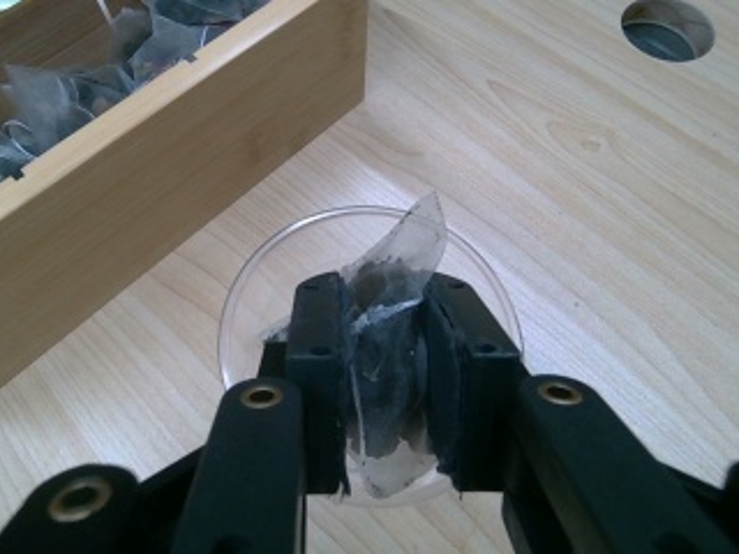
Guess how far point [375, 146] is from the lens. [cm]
25.1 cm or so.
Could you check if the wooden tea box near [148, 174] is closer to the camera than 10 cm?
No
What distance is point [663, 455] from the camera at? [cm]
Estimated at 20.0 cm.
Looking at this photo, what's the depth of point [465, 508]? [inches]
7.4 in from the camera.
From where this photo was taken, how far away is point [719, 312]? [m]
The depth is 0.224 m.
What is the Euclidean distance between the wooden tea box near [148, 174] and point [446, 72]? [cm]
That's roughly 16.9 cm.
